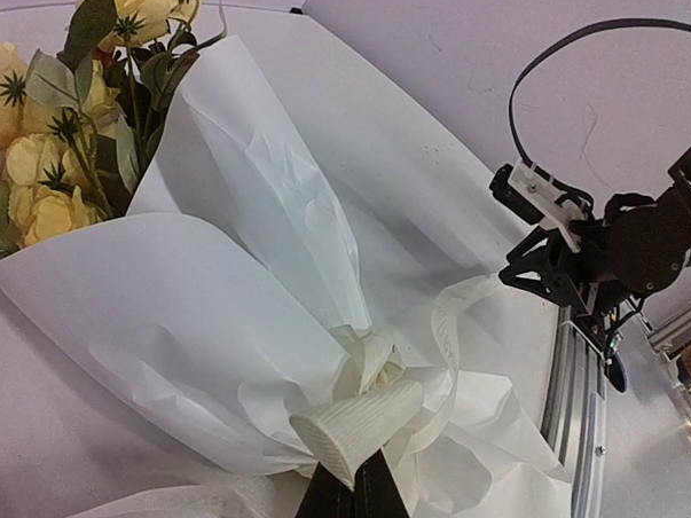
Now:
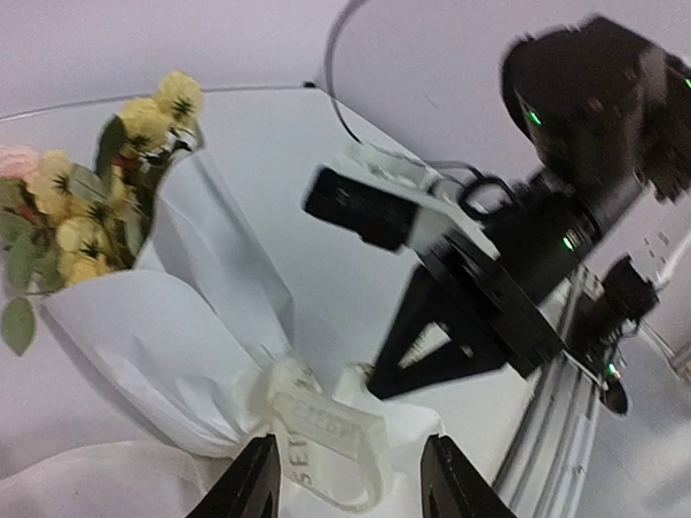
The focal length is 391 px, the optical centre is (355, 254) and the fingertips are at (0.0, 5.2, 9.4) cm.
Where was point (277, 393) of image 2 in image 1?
[371, 382]
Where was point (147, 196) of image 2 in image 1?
[146, 99]
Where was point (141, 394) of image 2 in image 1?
[166, 411]
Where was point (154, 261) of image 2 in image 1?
[164, 197]
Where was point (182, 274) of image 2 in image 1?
[214, 217]
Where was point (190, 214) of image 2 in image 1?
[232, 126]
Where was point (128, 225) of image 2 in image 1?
[119, 142]
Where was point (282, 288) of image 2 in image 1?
[349, 235]
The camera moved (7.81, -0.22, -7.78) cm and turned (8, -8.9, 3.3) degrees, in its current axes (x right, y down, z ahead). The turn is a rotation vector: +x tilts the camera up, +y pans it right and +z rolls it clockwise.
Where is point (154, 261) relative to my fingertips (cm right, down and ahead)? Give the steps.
In image 1: (164, 197)
Lens distortion: too large to triangulate
Depth by eye ≈ 24.4 cm
Right of the camera ≈ -13.8 cm
Down from the camera ≈ 0.5 cm
Offset = (right, down, depth) − fingertips = (-13.8, 0.5, 24.4) − (0.0, 5.2, 9.4) = (-13.8, -4.7, 15.0) cm
Between the fingers? no
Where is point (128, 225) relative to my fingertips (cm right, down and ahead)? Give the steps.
In image 1: (119, 142)
Lens distortion: too large to triangulate
Depth by eye ≈ 24.8 cm
Right of the camera ≈ -16.3 cm
Down from the camera ≈ -2.1 cm
Offset = (right, down, depth) − fingertips = (-16.3, -2.1, 24.8) − (0.0, 5.2, 9.4) = (-16.3, -7.3, 15.4) cm
Between the fingers? no
